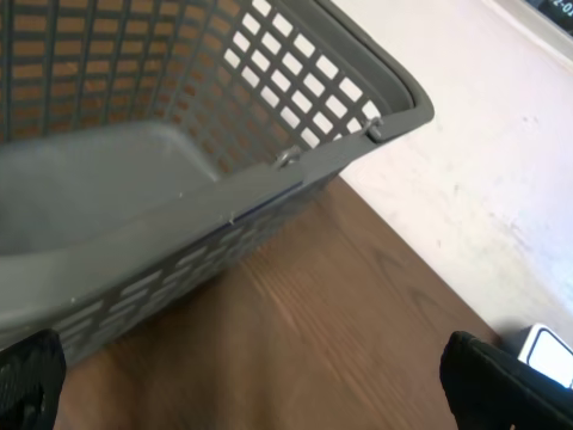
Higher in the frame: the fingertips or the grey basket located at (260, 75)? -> the grey basket located at (260, 75)
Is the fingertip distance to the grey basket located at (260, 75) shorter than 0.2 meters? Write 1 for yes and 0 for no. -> 0
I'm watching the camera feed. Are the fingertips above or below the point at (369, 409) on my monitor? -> above
